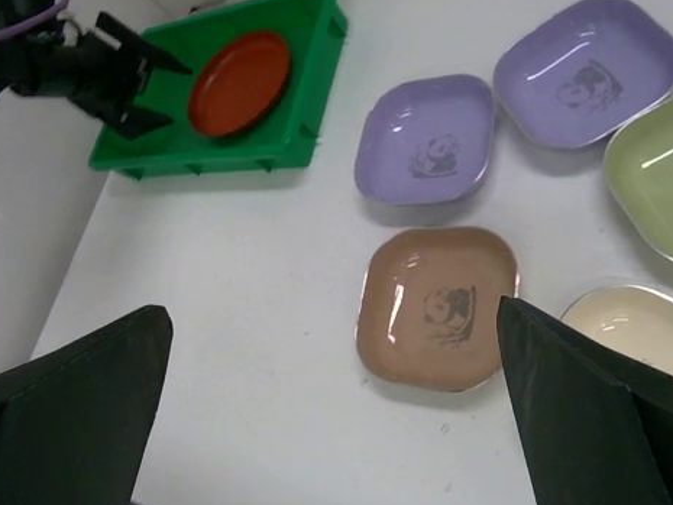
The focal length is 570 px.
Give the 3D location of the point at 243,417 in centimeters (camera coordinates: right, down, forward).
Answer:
(-9.4, 16.8, 59.0)

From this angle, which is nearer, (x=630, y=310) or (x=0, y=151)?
(x=630, y=310)

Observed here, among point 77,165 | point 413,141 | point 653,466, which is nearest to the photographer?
point 653,466

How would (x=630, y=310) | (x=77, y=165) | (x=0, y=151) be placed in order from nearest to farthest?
1. (x=630, y=310)
2. (x=0, y=151)
3. (x=77, y=165)

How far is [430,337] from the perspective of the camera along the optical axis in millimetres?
512

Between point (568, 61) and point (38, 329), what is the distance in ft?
2.637

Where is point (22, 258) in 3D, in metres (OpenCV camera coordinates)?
(-0.458, 0.008, 0.843)

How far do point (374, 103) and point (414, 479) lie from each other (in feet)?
1.326

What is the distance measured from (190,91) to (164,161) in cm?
17.8

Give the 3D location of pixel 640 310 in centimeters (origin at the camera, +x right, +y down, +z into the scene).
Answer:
(22.6, 4.3, 41.7)

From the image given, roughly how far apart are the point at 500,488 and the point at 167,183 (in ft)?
1.920

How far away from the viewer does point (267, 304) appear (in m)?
0.629

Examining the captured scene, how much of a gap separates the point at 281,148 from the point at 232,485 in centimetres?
34.9

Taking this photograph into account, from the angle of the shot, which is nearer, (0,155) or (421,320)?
(421,320)

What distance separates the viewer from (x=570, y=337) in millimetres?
110

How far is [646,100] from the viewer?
485mm

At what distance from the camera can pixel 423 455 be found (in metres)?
0.480

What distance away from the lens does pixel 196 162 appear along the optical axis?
70.1 cm

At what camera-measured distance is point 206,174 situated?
2.517 ft

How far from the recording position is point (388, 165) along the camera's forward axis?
0.607 metres

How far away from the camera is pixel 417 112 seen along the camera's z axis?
608mm

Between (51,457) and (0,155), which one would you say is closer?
(51,457)

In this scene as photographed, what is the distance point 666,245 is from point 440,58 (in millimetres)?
322
